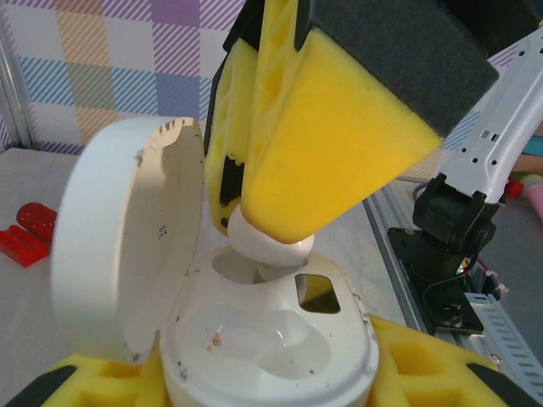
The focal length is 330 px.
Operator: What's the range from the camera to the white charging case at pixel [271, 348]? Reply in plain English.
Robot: The white charging case at pixel [271, 348] has a depth from the camera of 6.1 centimetres.
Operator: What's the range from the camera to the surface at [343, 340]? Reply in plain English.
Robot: The surface at [343, 340] has a depth from the camera of 6.2 centimetres.
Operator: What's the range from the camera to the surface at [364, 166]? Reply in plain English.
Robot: The surface at [364, 166] has a depth from the camera of 6.4 centimetres.
